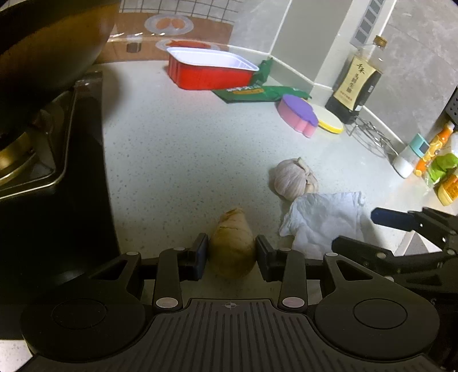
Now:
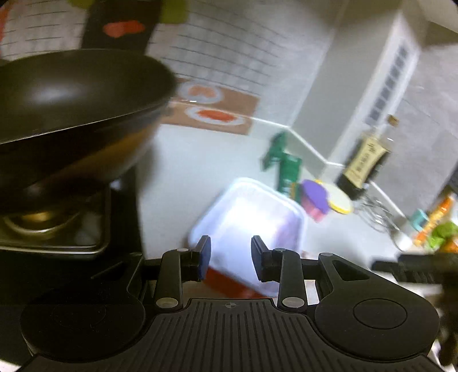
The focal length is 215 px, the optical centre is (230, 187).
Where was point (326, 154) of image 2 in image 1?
[312, 75]
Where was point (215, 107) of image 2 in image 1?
[186, 37]
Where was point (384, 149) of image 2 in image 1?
[374, 69]
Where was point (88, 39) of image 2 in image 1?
out of view
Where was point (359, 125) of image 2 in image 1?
[345, 45]
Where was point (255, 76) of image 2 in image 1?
[227, 4]
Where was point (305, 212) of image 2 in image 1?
[292, 127]
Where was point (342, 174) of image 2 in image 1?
[332, 97]
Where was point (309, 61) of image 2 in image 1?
out of view
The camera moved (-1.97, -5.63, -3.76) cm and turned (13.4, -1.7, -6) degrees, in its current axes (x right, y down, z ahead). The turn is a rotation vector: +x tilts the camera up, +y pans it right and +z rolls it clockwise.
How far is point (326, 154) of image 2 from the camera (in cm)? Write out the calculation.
Match in image 1: (312, 75)
Lens distortion: too large to triangulate
Depth ≈ 55.7 cm
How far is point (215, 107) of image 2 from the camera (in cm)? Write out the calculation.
Match in image 1: (186, 37)
Lens distortion: too large to triangulate
Depth ≈ 54.7 cm
